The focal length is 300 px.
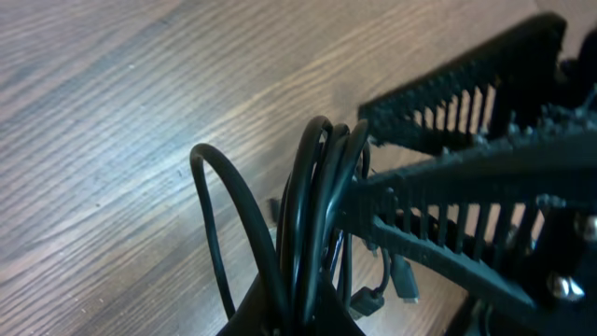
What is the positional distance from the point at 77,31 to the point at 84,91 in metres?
0.06

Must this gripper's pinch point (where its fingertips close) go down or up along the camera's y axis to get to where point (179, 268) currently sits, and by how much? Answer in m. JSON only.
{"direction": "down", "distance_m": 0.054}

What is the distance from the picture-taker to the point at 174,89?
28.9 centimetres

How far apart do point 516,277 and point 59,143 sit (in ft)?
1.01

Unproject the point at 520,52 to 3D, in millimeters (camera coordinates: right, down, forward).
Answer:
(81, -43, 110)

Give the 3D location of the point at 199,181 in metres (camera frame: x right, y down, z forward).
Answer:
(-0.092, 0.012, 0.279)

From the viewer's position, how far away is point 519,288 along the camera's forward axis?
0.09 m

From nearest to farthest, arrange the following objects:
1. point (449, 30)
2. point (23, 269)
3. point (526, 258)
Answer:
point (526, 258)
point (23, 269)
point (449, 30)

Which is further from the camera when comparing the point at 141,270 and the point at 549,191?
the point at 141,270

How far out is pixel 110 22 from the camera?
0.902 ft

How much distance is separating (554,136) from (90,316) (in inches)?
11.97

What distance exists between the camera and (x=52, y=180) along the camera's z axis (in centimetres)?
23.9

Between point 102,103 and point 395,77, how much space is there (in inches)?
13.47

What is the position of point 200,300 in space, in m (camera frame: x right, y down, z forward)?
(-0.089, 0.117, 0.269)

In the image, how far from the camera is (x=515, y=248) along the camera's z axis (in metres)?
0.09

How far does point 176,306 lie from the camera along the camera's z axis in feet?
0.86

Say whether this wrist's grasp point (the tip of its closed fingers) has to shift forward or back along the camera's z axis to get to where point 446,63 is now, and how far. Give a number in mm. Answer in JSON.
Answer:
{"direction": "forward", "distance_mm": 27}

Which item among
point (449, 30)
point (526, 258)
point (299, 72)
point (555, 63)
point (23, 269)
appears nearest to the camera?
point (526, 258)

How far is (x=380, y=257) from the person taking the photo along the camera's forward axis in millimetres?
354

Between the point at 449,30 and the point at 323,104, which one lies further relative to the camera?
the point at 449,30

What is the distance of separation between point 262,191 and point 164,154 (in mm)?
99

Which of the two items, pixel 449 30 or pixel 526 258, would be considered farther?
pixel 449 30

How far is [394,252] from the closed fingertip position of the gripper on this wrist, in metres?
0.03

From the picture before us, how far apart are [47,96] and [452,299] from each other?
486mm

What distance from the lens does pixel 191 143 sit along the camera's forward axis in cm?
28.8

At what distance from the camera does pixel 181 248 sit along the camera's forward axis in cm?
27.0

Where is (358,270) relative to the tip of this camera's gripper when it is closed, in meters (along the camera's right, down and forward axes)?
(0.067, 0.080, 0.244)
